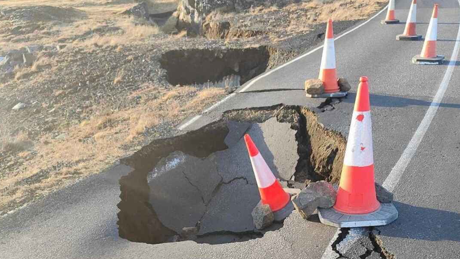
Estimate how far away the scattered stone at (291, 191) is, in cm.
483.6
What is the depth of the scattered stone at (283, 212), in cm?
441.8
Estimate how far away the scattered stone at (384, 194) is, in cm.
386.1
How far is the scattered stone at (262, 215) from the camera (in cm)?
433.2
